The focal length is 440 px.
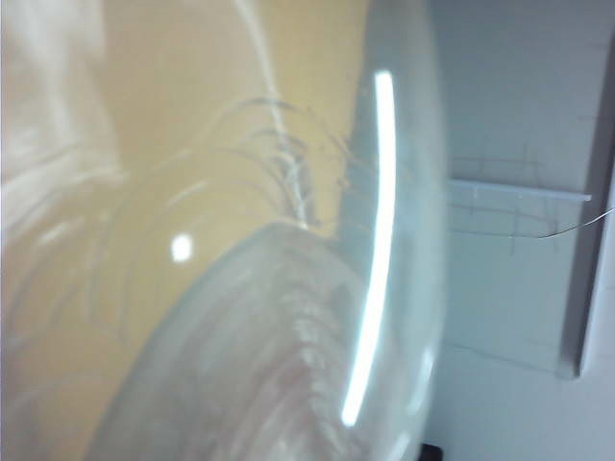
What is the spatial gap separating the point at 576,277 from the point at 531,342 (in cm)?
16.3

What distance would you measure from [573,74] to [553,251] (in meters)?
0.330

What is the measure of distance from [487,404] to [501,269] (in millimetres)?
307

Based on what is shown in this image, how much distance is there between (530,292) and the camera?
0.890m

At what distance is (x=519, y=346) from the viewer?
36.07 inches

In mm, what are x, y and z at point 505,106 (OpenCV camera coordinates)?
(376, -240, 857)

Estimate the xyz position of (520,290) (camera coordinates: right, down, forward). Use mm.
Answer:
(424, 126, 899)

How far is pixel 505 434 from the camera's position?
3.125ft

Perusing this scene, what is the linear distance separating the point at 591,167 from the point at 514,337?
1.211 ft

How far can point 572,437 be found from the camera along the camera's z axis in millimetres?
890

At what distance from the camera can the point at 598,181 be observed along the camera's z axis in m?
0.805

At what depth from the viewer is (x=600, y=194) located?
0.807 metres

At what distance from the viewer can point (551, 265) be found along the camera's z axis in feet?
2.834

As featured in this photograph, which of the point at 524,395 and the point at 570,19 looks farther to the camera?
the point at 524,395

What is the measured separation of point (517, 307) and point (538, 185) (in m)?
0.253

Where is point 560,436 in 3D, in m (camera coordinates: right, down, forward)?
(0.509, 0.427, 0.900)

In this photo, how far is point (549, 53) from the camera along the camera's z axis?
80.7 centimetres

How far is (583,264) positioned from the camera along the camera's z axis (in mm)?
834

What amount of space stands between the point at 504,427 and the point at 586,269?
15.28 inches

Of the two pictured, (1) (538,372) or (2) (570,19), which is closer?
(2) (570,19)

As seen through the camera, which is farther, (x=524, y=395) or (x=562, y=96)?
(x=524, y=395)
